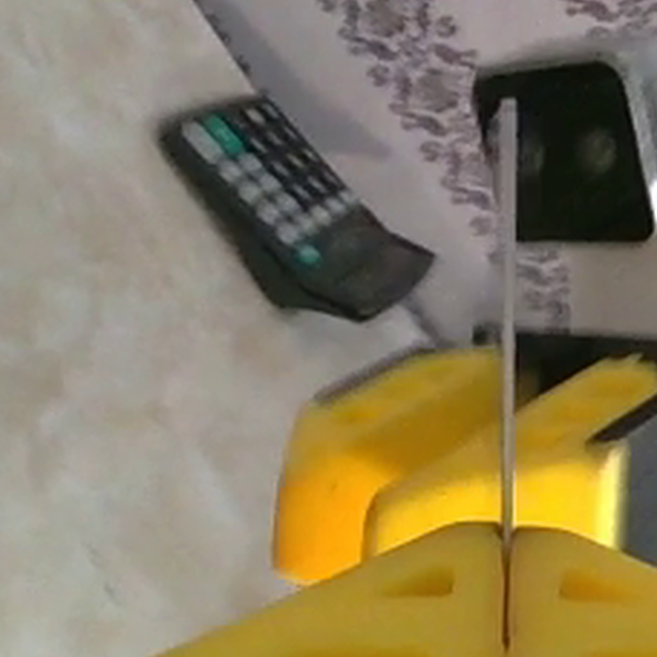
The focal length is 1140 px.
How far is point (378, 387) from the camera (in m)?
0.217
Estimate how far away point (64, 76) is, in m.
0.524
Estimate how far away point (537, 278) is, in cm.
74.3
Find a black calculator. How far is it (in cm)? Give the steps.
Location: (321, 252)
Edge pixels: (181, 116), (384, 308)
Size in pixels = √((384 - 181)² + (308 - 116)²) = 279 px
True size ≈ 14.0 cm
Distance from the camera = focal length × true size / size in pixels = 1140 × 14.0 / 279 = 57.2 cm
